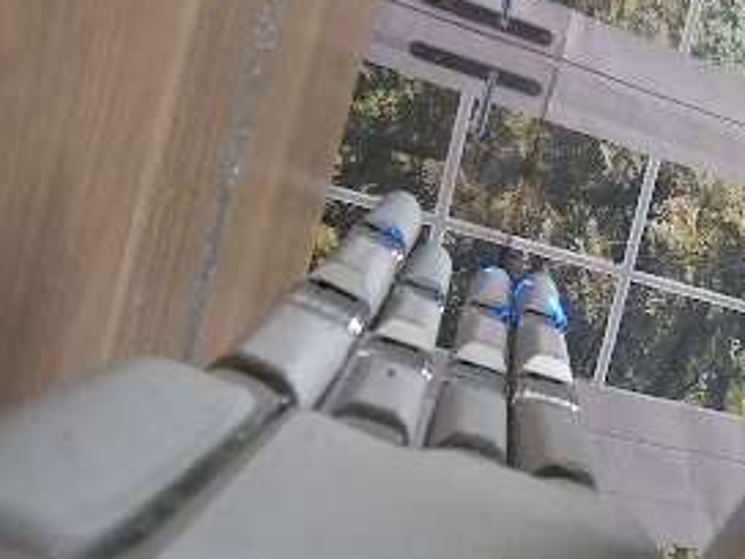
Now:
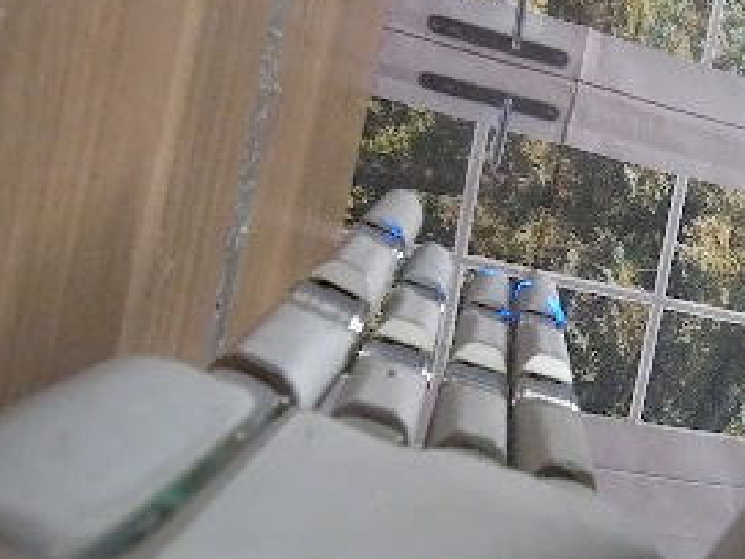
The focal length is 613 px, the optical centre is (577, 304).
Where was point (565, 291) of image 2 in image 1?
[538, 257]
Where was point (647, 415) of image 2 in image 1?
[610, 379]
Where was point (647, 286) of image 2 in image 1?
[617, 258]
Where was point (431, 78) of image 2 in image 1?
[421, 47]
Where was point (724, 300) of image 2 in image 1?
[689, 276]
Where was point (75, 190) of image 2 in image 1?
[97, 118]
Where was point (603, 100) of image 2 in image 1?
[584, 79]
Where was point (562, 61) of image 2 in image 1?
[547, 40]
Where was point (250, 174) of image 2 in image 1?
[244, 121]
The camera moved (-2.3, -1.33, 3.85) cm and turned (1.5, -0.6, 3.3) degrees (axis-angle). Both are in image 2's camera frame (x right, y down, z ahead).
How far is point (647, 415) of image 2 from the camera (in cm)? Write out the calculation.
Same point in image 1: (610, 379)
Lens distortion: small, but non-square pixels can throw off triangulation
Depth by eye ≈ 61.5 cm
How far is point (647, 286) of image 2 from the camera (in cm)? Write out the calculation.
Same point in image 1: (617, 258)
Lens distortion: small
With the camera's turn undone = (617, 258) rotated by (-1.5, 0.6, -3.3) degrees = (621, 272)
Shift in x = 621 − 647 = -26 px
Pixels from centre = 621 − 577 = 44 px
Depth = (focal length × move right − pixels from centre × move ahead) ÷ shift = (613 × (-2.3) − 44 × 3.85) ÷ (-26) = (-1409.9 − 169.4) ÷ (-26) = -1579.3 ÷ (-26) = 60.7 cm
